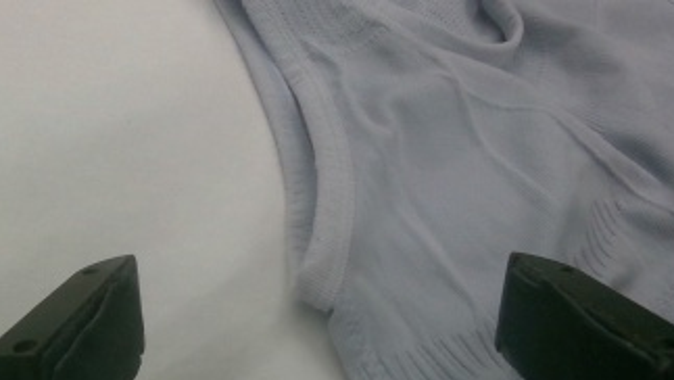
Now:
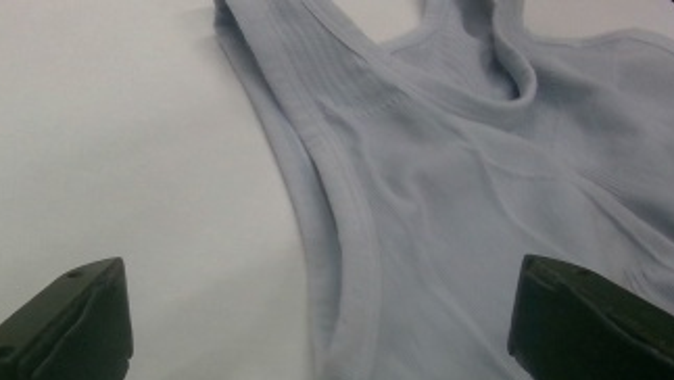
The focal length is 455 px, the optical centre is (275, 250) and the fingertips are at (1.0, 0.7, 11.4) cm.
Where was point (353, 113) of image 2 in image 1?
[337, 51]
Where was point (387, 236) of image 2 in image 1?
[361, 162]
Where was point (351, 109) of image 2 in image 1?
[335, 47]
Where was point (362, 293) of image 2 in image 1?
[334, 213]
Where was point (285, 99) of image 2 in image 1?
[270, 39]
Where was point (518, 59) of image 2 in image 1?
[504, 6]
